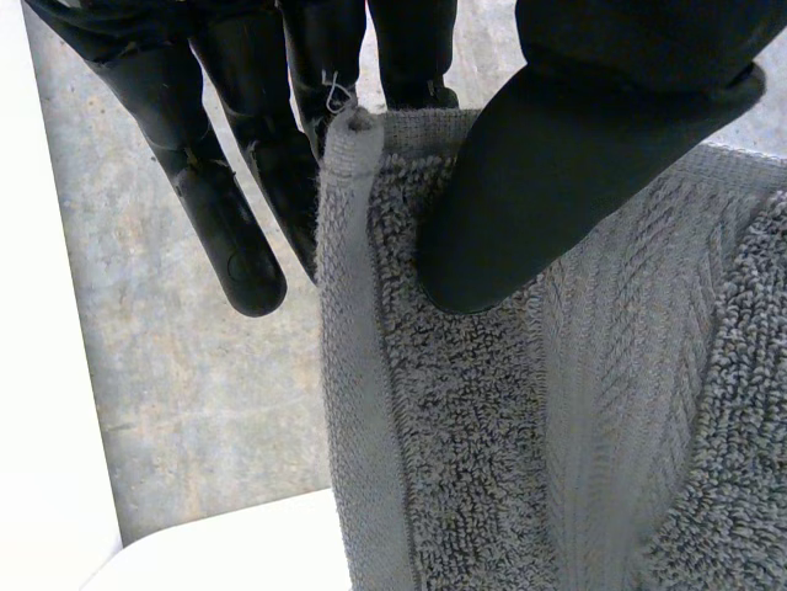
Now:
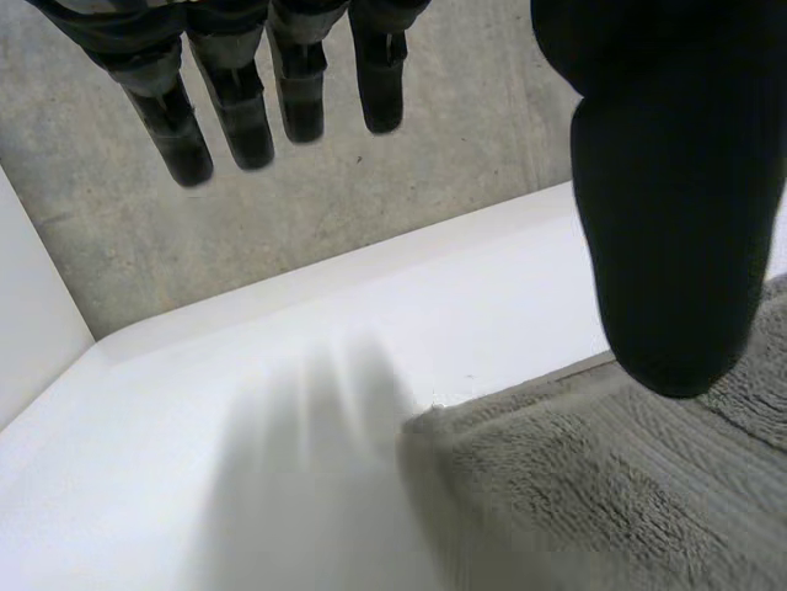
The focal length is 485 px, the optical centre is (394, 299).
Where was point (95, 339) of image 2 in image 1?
[123, 544]
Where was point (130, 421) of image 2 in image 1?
out of view
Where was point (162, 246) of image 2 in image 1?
[203, 459]
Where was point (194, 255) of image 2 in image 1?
[229, 469]
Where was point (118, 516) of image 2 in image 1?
out of view
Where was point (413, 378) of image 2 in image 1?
out of view
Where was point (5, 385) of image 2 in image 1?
out of view
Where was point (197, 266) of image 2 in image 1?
[229, 479]
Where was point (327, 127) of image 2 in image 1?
hidden
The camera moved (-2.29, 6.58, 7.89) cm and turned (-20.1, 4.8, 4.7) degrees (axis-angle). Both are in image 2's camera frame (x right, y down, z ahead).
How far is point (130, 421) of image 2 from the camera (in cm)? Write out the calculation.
Same point in image 1: out of view, so can't triangulate
Estimated depth: about 31.1 cm
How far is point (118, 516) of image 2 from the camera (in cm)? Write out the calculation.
Same point in image 1: out of view, so can't triangulate
Estimated depth: about 21.8 cm
